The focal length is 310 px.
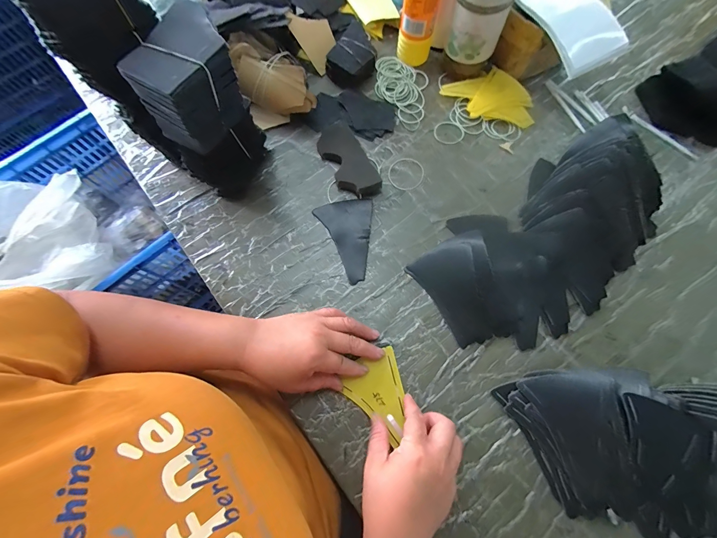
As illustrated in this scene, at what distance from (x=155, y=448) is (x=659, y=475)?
452 mm

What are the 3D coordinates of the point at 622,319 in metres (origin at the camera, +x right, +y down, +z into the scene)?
(0.338, 0.065, 0.400)

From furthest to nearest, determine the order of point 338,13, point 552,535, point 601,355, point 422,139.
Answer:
point 338,13, point 422,139, point 601,355, point 552,535

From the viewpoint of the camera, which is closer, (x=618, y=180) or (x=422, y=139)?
(x=618, y=180)

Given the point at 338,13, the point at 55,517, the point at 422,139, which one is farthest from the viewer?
the point at 338,13

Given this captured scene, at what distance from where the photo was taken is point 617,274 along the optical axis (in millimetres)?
416

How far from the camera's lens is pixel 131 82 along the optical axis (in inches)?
11.45

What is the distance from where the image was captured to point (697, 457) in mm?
313

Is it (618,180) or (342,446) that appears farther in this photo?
(618,180)

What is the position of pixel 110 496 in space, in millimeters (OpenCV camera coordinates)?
(-139, 128, 175)

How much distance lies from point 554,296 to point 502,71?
0.374 metres

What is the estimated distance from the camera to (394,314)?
40.6 centimetres

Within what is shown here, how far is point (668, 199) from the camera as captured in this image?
1.465 feet

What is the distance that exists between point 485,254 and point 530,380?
157mm

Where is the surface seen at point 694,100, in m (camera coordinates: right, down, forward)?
(0.498, -0.250, 0.463)

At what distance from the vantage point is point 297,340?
0.324 meters

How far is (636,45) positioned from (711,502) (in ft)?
2.202

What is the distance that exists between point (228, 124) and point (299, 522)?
412mm

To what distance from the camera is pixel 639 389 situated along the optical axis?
1.099 feet

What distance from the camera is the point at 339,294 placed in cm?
41.3

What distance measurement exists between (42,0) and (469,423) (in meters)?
0.619

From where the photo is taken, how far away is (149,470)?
0.195 metres

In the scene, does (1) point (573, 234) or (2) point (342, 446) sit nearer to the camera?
(2) point (342, 446)
